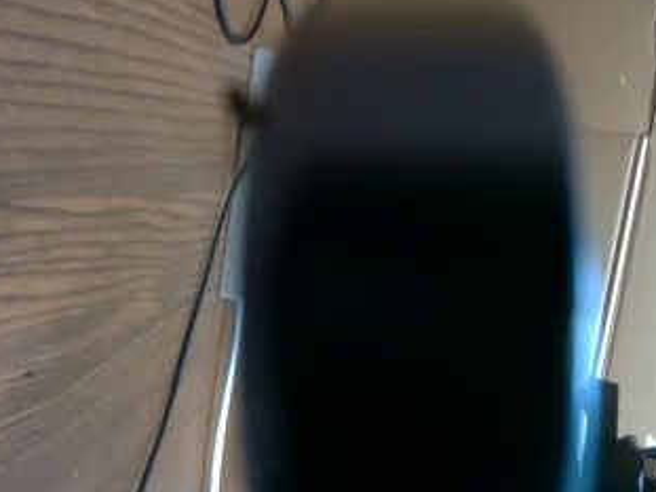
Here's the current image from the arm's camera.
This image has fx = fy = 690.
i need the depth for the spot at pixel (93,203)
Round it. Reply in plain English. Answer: Looking through the camera, the spot at pixel (93,203) is about 33 cm away.
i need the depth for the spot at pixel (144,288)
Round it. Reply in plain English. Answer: Looking through the camera, the spot at pixel (144,288) is about 41 cm away.
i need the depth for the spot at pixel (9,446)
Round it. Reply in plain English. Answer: Looking through the camera, the spot at pixel (9,446) is about 30 cm away.
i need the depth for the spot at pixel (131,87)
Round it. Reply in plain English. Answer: Looking through the camera, the spot at pixel (131,87) is about 35 cm away.
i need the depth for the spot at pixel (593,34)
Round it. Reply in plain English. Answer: Looking through the camera, the spot at pixel (593,34) is about 91 cm away.
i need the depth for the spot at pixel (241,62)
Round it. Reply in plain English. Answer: Looking through the camera, the spot at pixel (241,62) is about 51 cm away.
